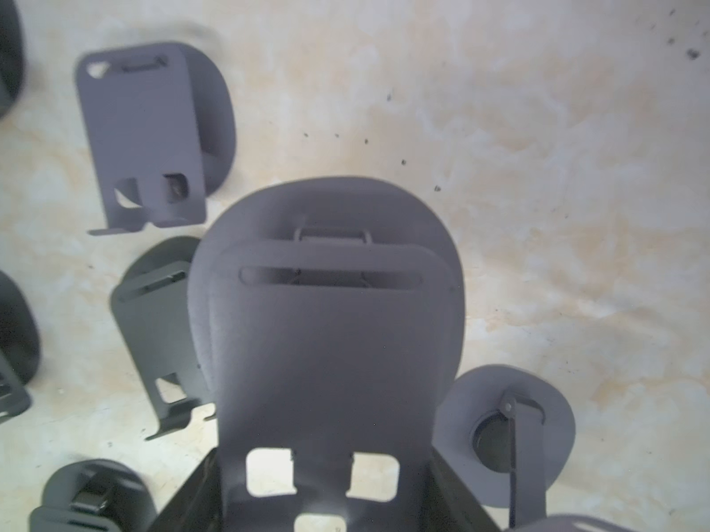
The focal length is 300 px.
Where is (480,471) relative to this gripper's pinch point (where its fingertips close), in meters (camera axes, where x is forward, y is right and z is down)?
(0.093, 0.085, 0.061)

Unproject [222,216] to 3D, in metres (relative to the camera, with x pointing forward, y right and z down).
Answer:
(0.080, -0.037, -0.013)

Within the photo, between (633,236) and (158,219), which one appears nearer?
(158,219)

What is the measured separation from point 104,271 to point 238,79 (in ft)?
0.440

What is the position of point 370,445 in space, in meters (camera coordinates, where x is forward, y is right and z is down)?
(0.077, 0.004, 0.044)

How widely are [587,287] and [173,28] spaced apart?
261mm

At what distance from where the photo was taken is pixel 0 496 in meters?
0.180

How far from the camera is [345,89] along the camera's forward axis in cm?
16.4

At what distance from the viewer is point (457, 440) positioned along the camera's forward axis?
0.601 feet

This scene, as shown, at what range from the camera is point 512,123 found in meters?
0.169

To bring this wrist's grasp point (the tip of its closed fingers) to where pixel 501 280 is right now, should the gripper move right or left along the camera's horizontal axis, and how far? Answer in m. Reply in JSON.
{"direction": "right", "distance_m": 0.090}

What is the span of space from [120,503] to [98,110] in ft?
0.710

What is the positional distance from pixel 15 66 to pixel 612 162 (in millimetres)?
322

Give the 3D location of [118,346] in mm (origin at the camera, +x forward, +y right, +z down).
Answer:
(173, -151, 48)

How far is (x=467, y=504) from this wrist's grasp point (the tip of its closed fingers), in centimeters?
4.4

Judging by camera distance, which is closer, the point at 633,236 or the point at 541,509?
the point at 541,509

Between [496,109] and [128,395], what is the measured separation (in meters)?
0.269

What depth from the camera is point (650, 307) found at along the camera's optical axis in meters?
0.179

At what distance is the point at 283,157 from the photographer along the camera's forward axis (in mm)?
166

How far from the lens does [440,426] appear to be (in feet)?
0.597

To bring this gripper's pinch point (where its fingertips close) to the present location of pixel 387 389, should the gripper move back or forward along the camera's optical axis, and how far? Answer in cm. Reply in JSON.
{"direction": "back", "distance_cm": 1.9}

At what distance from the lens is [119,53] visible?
0.142 meters

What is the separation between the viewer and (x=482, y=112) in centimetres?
16.8

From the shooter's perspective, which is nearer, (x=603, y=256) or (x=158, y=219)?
(x=158, y=219)

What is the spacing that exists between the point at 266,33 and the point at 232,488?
19.1 centimetres
